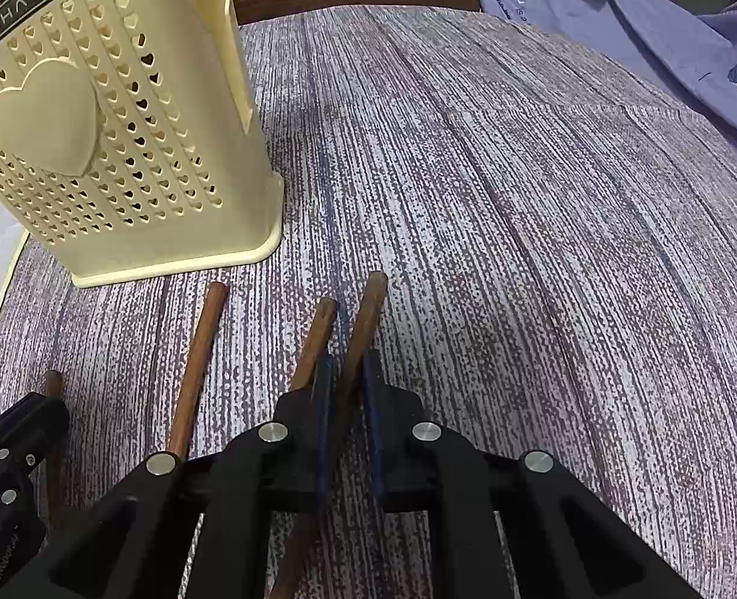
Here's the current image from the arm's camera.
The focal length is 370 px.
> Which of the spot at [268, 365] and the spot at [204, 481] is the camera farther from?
The spot at [268, 365]
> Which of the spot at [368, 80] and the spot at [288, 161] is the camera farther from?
The spot at [368, 80]
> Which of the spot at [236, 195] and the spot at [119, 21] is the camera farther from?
The spot at [236, 195]
